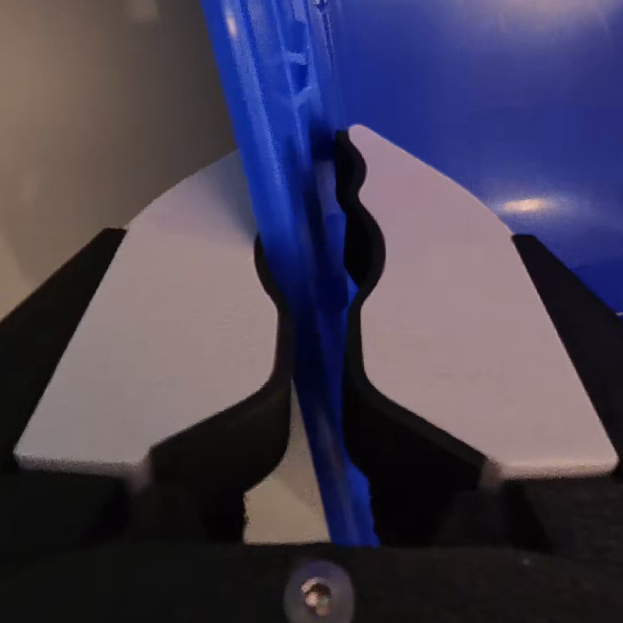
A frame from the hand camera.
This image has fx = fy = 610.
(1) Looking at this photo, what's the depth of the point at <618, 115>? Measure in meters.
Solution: Maybe 0.180 meters.
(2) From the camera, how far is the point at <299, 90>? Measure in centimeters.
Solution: 11.1 centimeters.
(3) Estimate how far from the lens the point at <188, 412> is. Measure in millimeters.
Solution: The point at <188, 412> sits about 73 millimeters away.
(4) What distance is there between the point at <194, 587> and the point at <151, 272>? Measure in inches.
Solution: Around 1.8 inches, point to point.
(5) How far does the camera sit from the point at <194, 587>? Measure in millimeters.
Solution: Estimated at 57 millimeters.
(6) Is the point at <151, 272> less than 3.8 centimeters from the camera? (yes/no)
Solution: no
